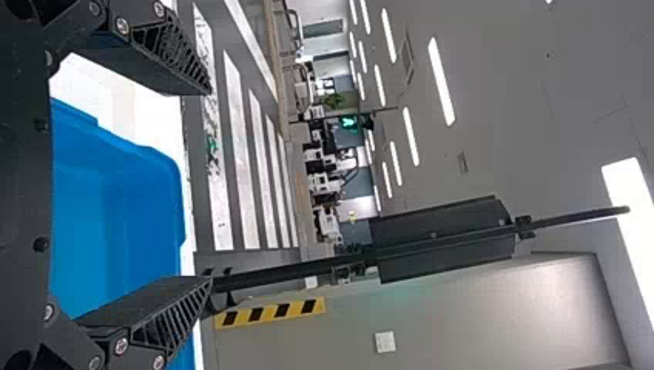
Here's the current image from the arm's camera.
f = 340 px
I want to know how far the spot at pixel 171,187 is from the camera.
48 cm
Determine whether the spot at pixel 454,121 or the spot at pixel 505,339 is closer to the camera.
the spot at pixel 505,339
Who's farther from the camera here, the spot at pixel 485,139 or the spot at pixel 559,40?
the spot at pixel 485,139
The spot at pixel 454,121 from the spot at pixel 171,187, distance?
454 cm
